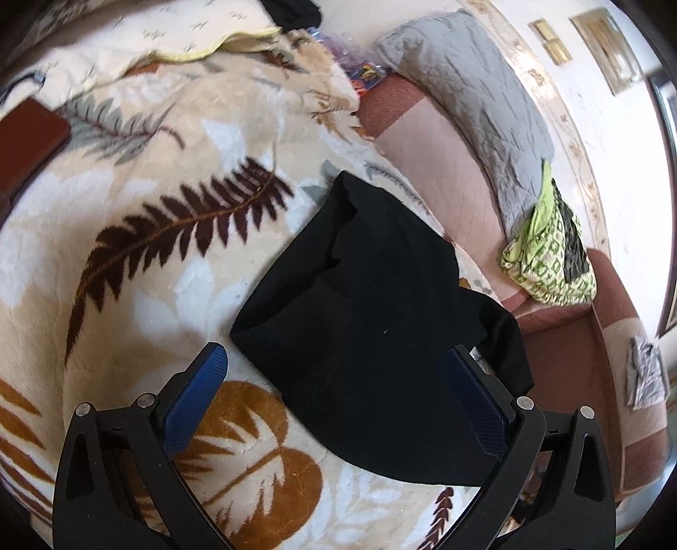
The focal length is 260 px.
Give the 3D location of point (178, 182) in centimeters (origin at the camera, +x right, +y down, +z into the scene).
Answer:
(-8.7, -5.2, 11.9)

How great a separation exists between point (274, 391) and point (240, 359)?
0.093 feet

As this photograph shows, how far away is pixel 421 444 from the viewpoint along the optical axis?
7.65 inches

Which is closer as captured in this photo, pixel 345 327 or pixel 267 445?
pixel 267 445

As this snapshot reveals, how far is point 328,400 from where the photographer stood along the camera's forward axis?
0.151 metres

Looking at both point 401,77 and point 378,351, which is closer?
point 378,351

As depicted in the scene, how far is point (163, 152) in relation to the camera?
0.361 ft

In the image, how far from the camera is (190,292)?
13.1cm

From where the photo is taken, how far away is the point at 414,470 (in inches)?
6.97

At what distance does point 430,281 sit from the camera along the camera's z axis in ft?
0.941

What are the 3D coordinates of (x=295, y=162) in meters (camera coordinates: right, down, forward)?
(-0.042, -0.121, 0.255)

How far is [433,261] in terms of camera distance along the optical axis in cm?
29.7

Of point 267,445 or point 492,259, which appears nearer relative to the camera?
point 267,445

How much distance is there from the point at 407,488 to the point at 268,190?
0.979 feet

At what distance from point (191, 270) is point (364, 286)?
0.455 feet

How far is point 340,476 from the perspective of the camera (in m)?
0.143

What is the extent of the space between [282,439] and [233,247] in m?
0.128
